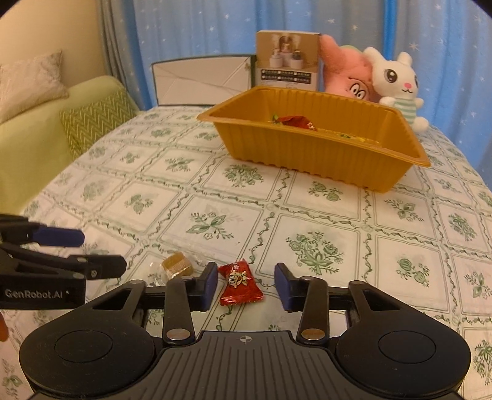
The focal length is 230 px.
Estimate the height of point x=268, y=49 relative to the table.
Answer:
about 5.3 inches
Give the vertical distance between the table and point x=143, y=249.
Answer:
about 0.0 inches
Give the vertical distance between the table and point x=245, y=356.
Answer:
about 4.0 inches
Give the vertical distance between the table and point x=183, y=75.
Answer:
about 3.1 inches
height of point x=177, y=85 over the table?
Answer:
about 2.1 inches
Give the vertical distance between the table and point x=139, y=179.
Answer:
about 0.0 inches
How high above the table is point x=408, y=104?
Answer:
about 2.7 inches
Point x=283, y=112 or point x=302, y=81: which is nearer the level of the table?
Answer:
point x=283, y=112
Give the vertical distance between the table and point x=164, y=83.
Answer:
about 2.5 inches
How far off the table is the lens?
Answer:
about 6.4 inches
